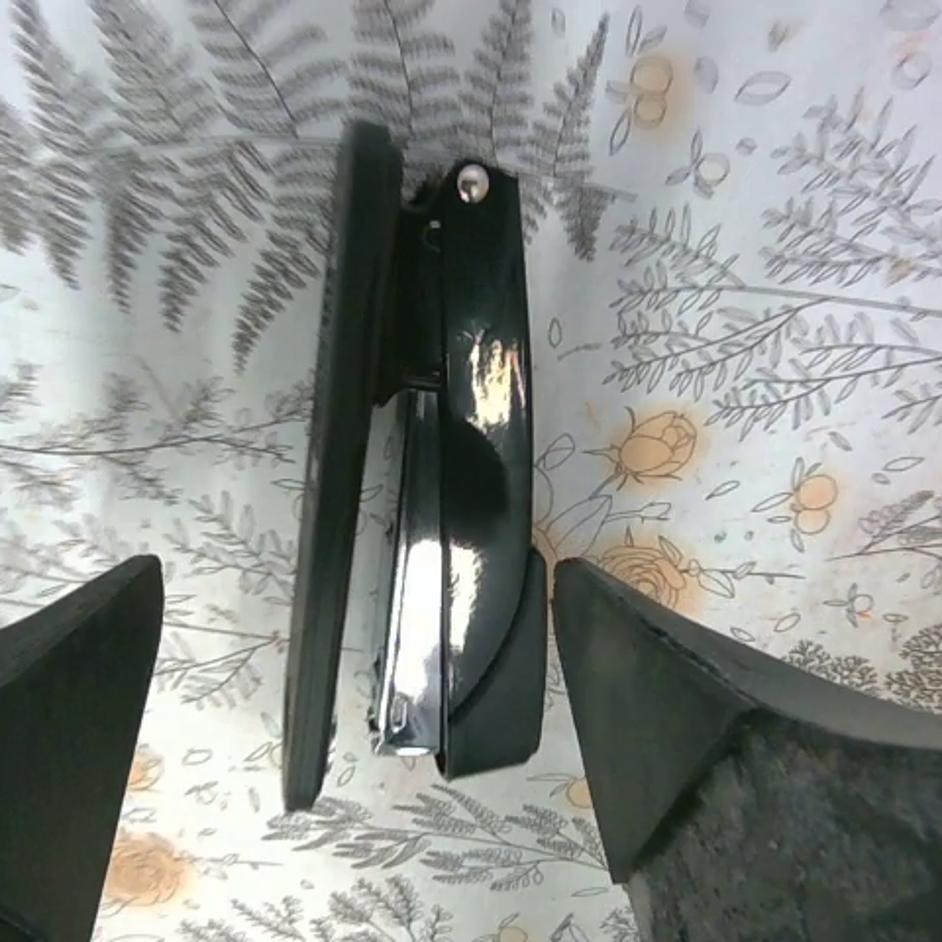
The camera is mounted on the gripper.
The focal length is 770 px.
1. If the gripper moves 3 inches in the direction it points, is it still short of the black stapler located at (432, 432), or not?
No.
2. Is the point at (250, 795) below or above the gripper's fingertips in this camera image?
Below.
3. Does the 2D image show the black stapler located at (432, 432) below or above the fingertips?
Above.
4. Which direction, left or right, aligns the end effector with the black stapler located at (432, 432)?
right
